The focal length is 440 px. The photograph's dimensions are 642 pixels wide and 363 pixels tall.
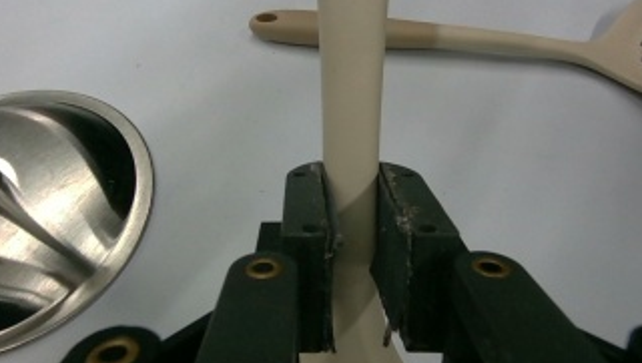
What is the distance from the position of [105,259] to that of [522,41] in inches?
10.69

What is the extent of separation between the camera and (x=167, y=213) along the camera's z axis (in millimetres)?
218

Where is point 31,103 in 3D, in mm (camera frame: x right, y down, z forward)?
(-165, -45, 242)

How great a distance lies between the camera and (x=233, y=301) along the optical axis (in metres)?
0.06

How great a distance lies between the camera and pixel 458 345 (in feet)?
0.24

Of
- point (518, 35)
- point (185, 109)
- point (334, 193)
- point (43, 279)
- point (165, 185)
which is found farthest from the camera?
point (518, 35)

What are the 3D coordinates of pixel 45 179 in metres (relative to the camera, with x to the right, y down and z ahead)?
(-0.139, -0.001, 0.216)

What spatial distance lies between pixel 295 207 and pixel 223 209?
0.475 feet

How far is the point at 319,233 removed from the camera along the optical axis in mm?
75

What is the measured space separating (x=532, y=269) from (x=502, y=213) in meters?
0.03

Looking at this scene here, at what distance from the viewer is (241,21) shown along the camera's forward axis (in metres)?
0.29

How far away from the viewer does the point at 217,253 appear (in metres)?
0.21

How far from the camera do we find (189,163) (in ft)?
0.77

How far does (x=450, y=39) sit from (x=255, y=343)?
0.855ft

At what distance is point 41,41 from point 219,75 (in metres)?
0.12

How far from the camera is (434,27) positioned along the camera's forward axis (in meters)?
0.28

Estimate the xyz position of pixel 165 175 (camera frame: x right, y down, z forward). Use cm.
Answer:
(-8.2, -0.3, 22.9)

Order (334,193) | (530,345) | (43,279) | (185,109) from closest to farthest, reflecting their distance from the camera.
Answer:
(530,345) < (334,193) < (43,279) < (185,109)

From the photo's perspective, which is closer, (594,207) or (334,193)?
(334,193)

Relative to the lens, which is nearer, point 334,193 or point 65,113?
point 334,193

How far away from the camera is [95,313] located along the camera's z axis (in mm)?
191

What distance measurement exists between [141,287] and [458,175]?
17.0 cm

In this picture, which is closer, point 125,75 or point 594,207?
point 594,207
